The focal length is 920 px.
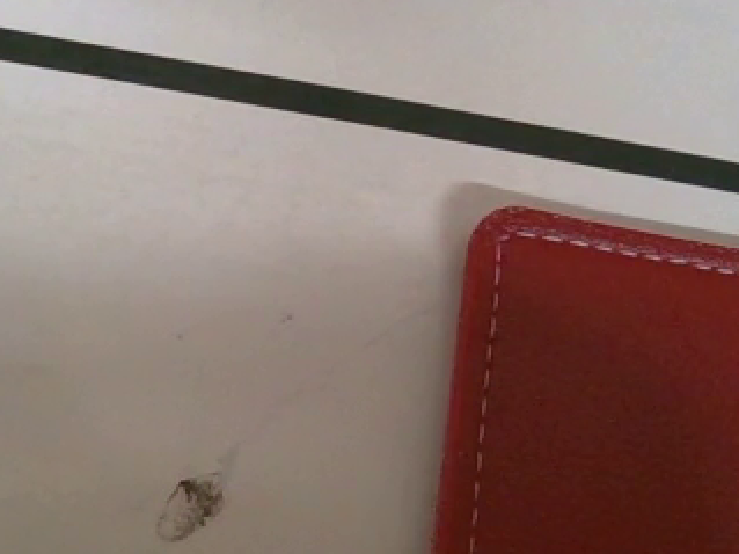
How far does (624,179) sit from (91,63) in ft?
0.214

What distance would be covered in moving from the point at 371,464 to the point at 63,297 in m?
0.039

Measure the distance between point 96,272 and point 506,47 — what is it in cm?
5.7

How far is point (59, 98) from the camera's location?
0.346 feet

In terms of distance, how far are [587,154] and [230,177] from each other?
4.3 centimetres

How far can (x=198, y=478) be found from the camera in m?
0.099

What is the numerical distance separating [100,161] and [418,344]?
0.138ft

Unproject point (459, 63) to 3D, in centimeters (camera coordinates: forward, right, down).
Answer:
(11.4, 1.1, -2.6)

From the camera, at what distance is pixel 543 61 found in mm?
115

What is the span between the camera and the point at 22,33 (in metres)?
0.106

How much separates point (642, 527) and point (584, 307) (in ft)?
0.080

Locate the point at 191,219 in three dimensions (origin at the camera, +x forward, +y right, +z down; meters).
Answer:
(0.105, -0.021, -0.007)

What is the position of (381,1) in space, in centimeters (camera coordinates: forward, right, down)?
(11.4, 0.1, -3.4)

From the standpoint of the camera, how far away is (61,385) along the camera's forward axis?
98 mm

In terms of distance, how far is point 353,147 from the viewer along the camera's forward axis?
0.109 metres

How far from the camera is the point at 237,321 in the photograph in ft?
0.337

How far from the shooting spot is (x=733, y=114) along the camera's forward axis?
0.385ft

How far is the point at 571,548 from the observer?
0.098 metres
